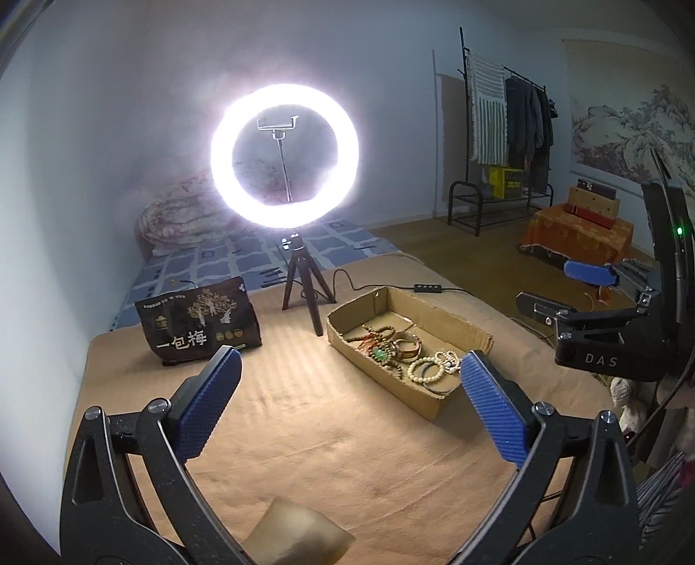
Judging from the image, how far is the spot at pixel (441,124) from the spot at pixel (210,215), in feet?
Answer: 6.3 ft
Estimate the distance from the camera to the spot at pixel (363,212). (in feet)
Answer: 6.4 ft
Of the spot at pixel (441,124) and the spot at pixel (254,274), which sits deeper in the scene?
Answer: the spot at pixel (441,124)
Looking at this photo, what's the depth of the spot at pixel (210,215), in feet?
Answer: 3.5 ft
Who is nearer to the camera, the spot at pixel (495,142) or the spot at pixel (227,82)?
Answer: the spot at pixel (227,82)
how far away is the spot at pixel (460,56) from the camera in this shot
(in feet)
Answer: 5.5 ft
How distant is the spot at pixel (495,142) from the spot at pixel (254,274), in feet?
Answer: 6.6 ft
